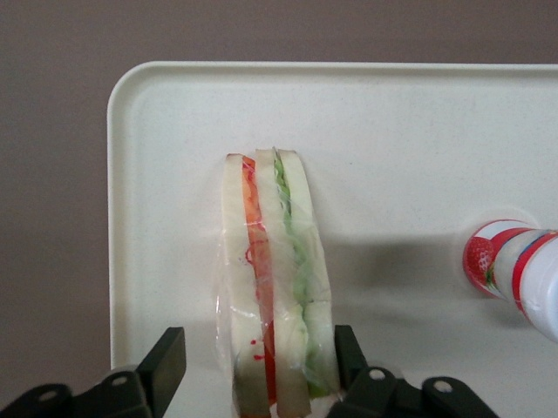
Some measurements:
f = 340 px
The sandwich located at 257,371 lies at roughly 12.0 cm from the camera.
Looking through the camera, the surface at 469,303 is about 22.2 cm away.
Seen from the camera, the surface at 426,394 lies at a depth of 9.3 cm.
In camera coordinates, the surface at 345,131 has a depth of 21.9 cm.
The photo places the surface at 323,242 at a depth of 22.5 cm.
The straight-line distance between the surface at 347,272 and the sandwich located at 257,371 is 11.9 cm.
